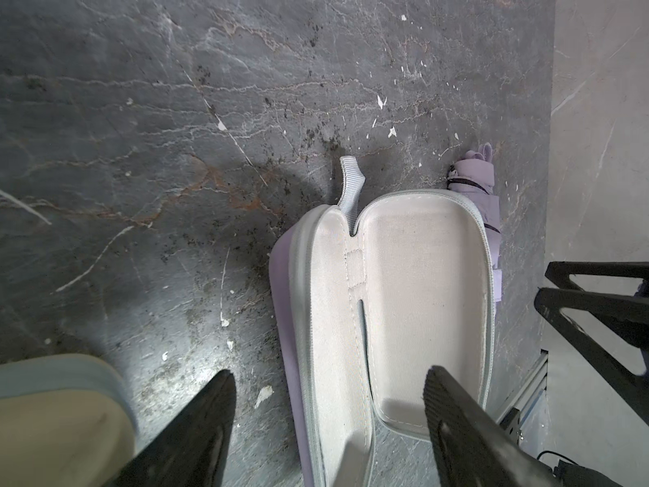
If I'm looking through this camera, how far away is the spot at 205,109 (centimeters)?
About 13.2 centimeters
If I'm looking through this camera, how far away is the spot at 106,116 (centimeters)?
About 10.9 centimeters
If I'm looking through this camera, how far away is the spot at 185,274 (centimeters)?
About 13.2 centimeters
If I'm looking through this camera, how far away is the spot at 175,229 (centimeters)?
About 12.8 centimeters
